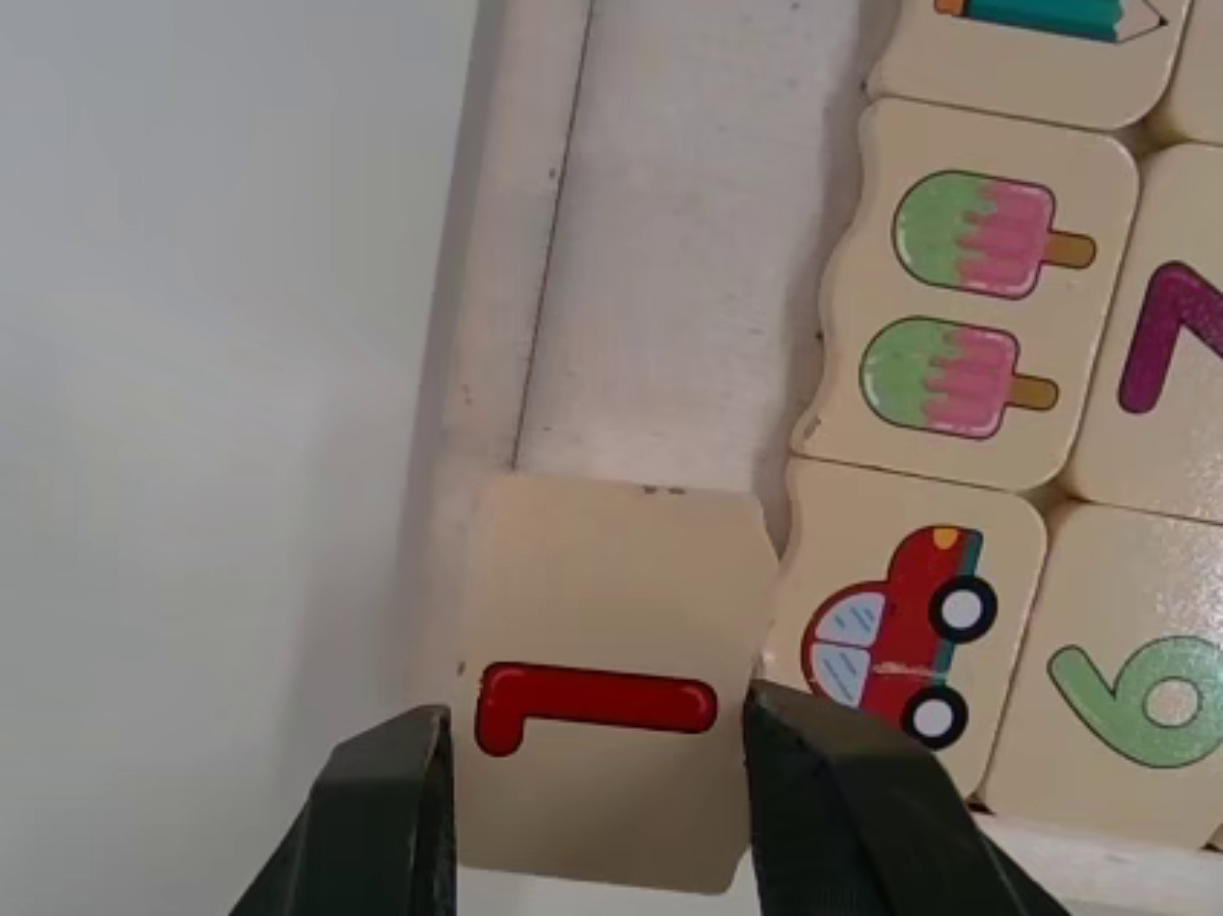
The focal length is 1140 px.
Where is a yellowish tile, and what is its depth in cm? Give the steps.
Pixel: (967, 284)
Endpoints: (933, 474), (1004, 120)
Span in the image = sqrt((1004 - 933)^2 + (474 - 120)^2) = 361 px
Actual span ≈ 3.5 cm
Depth = focal length * actual span / span in the image = 1140 * 3.5 / 361 = 11.1 cm
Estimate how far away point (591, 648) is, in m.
0.10
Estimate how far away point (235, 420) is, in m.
0.12
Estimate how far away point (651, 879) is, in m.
0.10
